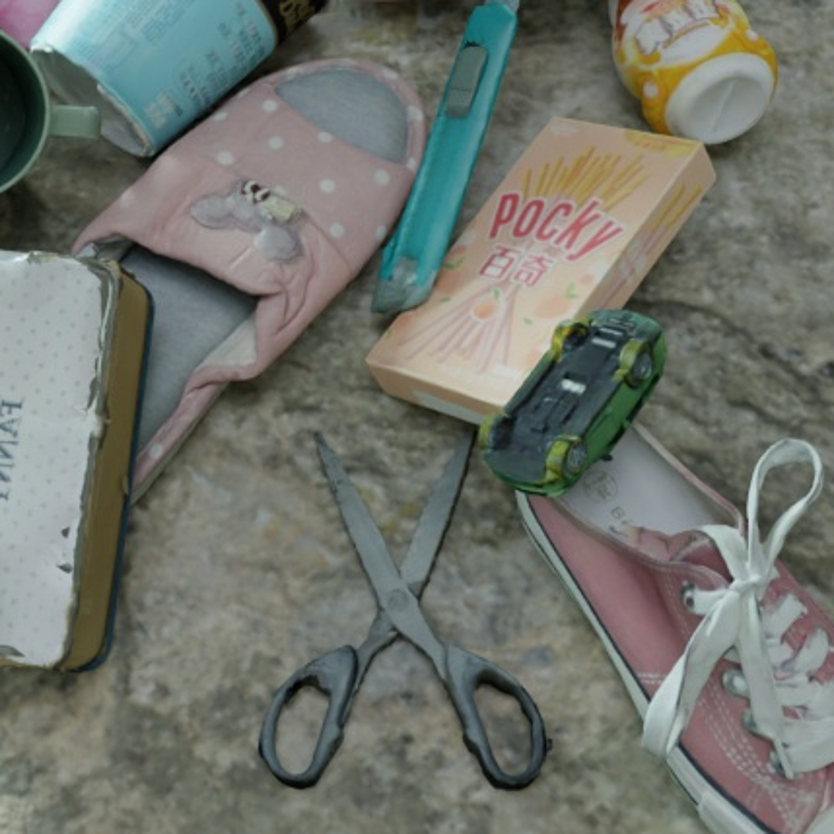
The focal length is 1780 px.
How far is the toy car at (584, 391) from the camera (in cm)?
71.0
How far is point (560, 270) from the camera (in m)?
0.770
